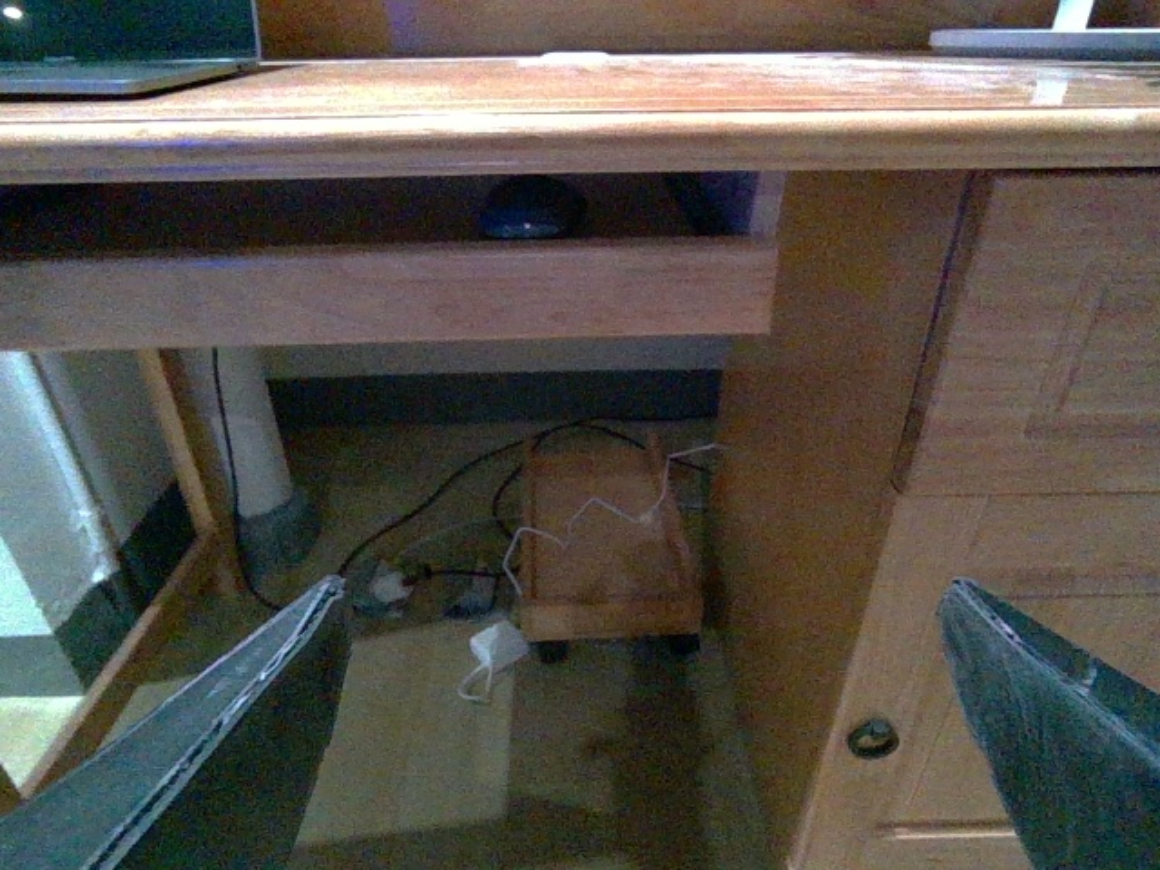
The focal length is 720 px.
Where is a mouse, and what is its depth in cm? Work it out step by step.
Pixel: (531, 209)
Edge pixels: (483, 208), (586, 208)
Span in pixels = 586 - 483 = 103 px
Physical span ≈ 5.4 cm
Distance = focal length * physical span / span in pixels = 720 * 5.4 / 103 = 37.7 cm
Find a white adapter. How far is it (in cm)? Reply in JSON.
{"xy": [493, 647], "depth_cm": 113.2}
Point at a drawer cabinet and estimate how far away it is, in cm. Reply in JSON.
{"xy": [1052, 363], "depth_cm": 40.8}
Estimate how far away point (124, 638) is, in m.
1.104
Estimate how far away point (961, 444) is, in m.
0.439
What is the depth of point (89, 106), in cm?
39.6
